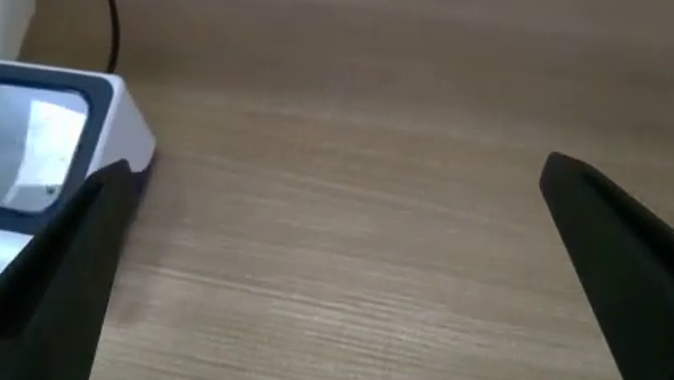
Query: does the scanner at (16, 163) exceed 40 cm in distance from the camera
True or false?
Result: False.
Query: Please determine whether the spot at pixel (321, 192) is closer to the camera than the spot at pixel (115, 131). True or false?
Result: False.
Query: How far does the camera sit from the spot at pixel (476, 123), in cm? Number only.
Result: 36.1
